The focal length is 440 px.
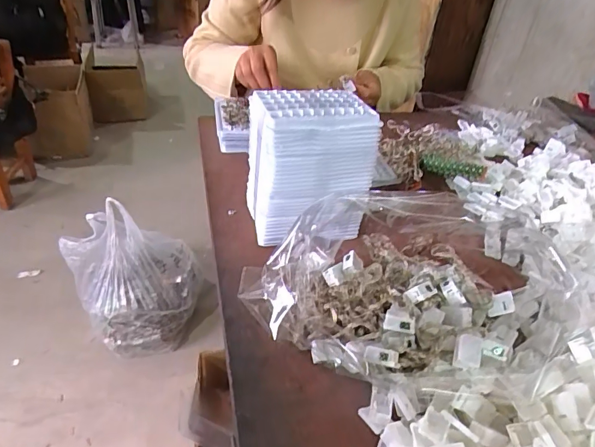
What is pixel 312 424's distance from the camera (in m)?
0.363

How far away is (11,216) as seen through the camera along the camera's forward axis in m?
1.621

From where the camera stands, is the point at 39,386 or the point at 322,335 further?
the point at 39,386

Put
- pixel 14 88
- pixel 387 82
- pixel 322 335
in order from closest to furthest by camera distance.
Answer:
pixel 322 335, pixel 387 82, pixel 14 88

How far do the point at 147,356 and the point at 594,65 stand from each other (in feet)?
4.422

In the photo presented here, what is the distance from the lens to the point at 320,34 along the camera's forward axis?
0.866m

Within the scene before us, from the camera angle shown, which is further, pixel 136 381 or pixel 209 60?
pixel 136 381

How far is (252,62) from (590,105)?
30.14 inches

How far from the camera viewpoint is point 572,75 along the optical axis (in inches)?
42.37

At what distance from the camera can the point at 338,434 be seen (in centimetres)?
35.8

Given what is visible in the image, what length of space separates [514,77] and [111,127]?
1768 mm

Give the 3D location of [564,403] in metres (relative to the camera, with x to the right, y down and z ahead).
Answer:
(0.202, 0.136, 0.332)

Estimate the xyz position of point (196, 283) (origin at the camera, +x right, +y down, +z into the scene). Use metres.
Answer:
(-0.310, 0.184, 1.348)

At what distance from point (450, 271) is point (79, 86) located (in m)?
2.350

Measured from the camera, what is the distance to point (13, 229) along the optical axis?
5.155 ft

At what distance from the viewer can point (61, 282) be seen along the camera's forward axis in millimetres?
1417

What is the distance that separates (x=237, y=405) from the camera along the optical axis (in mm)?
375

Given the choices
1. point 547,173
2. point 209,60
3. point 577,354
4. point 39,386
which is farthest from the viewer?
point 39,386

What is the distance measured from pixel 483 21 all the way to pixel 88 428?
5.140ft

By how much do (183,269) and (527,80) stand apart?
1090 millimetres

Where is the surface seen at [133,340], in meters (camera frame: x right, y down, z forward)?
(-0.446, 0.318, 1.191)

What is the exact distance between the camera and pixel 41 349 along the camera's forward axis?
1.194 m

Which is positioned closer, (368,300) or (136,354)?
(368,300)
